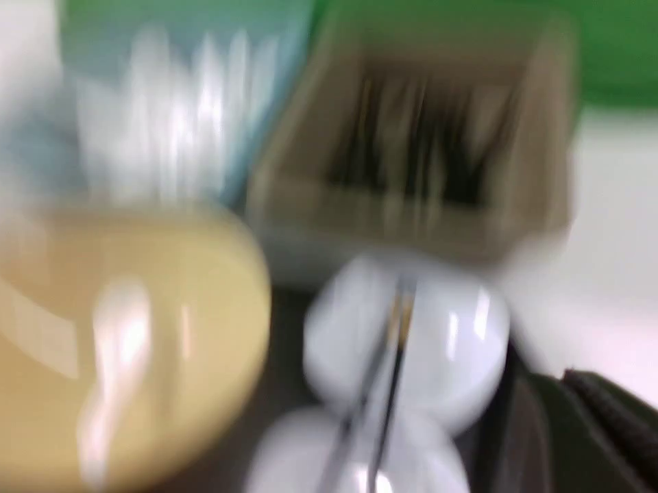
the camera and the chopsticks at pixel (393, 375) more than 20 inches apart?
No
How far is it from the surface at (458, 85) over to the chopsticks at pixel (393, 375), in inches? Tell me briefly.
The distance separating the surface at (458, 85) and the chopsticks at pixel (393, 375) is roughly 12.4 inches.
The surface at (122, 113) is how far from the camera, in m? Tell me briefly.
From the lens, the surface at (122, 113) is about 0.543 metres away.
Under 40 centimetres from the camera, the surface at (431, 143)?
No
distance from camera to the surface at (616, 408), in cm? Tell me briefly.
Along the camera's viewing axis, the surface at (616, 408) is 9.3 centimetres out.
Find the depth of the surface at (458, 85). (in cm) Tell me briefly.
The estimated depth of the surface at (458, 85) from the camera is 58.9 centimetres.
